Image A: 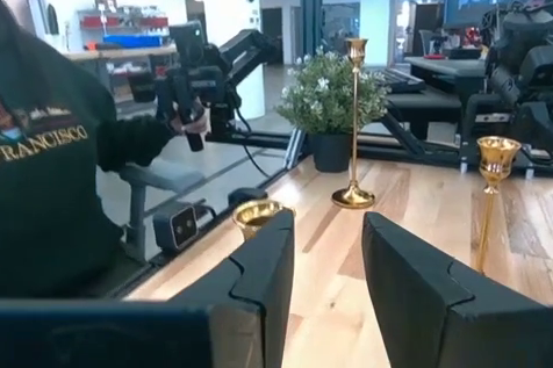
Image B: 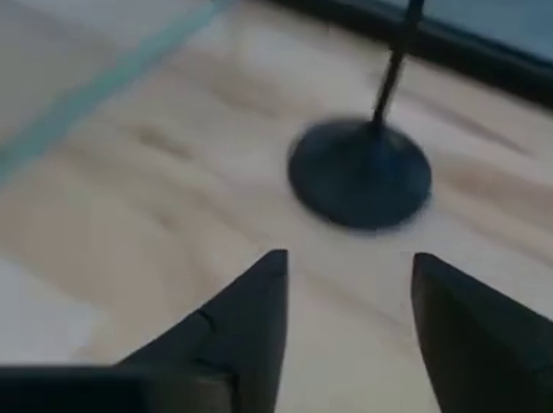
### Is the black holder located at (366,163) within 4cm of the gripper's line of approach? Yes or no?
yes

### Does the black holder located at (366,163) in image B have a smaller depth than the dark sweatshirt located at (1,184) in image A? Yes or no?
yes

